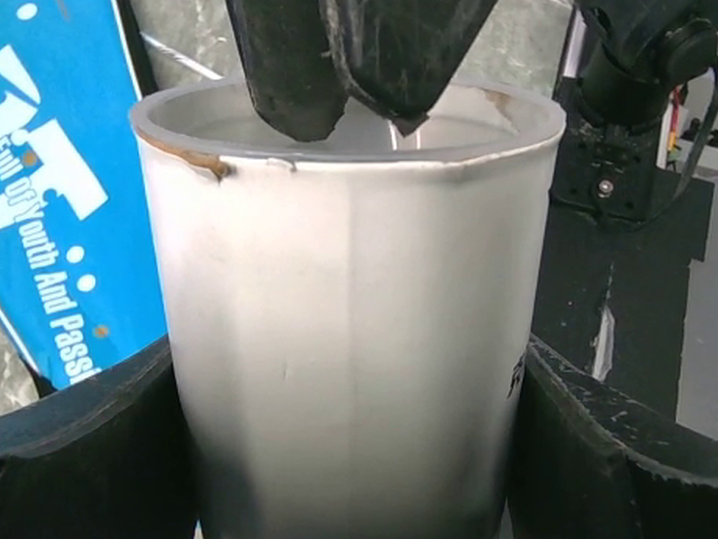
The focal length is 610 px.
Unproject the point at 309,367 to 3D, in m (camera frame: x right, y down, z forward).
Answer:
(-0.006, 0.012, 0.078)

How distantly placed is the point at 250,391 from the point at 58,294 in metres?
0.379

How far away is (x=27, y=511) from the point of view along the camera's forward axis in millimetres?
67

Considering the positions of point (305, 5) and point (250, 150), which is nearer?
point (250, 150)

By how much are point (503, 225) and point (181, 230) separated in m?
0.040

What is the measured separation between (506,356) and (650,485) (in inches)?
1.28

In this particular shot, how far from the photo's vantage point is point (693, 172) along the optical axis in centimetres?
43.2

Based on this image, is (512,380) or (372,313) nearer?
(372,313)

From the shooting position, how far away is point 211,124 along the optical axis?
11.1 centimetres

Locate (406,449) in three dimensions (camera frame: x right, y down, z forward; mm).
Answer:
(7, 25, 85)

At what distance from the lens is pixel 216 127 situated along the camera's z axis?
111 millimetres

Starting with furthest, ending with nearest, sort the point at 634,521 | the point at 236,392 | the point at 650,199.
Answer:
1. the point at 650,199
2. the point at 236,392
3. the point at 634,521

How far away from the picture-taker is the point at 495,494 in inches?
4.12

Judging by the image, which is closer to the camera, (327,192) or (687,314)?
(327,192)

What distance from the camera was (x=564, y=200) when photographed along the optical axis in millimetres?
427

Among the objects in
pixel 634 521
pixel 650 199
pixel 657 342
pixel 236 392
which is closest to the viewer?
pixel 634 521

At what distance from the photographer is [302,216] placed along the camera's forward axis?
69 millimetres

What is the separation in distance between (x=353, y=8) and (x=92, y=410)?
0.214 ft

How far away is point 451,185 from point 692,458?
41 mm

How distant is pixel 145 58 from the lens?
1.591ft

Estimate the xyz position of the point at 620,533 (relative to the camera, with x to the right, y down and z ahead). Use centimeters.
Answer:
(2.9, 3.0, 6.7)

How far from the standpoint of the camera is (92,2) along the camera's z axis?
1.619 feet
